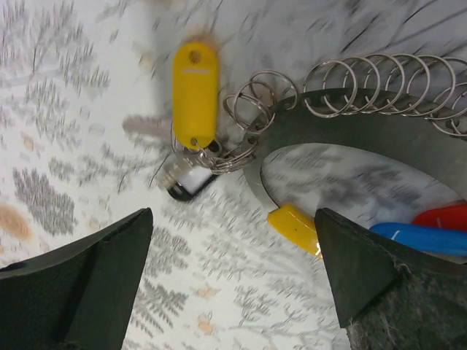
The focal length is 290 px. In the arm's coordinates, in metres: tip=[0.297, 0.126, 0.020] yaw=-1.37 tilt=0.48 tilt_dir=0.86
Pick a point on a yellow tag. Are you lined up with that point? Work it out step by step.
Yellow tag: pixel (195, 61)
Going straight down, the gripper lands at: (243, 198)
Gap right in the picture ≈ -0.018 m
Gap up in the picture ≈ 0.074 m
Picture right, in the arm's axes = (cos(yaw), sin(yaw)) = (cos(-1.37), sin(-1.37)) = (0.199, -0.980)
Picture up, in the arm's axes = (-sin(yaw), cos(yaw)) = (0.980, 0.199)
Move = gap right * picture right + gap up * picture up = -0.018 * (0.199, -0.980) + 0.074 * (0.980, 0.199) = (0.069, 0.032) m
Goal = tip + move = (0.297, 0.126) + (0.069, 0.032) = (0.366, 0.158) m
Length of the move = sqrt(0.069^2 + 0.032^2) = 0.076 m
Lined up (within 0.02 m)? 0.076 >= 0.02, so no
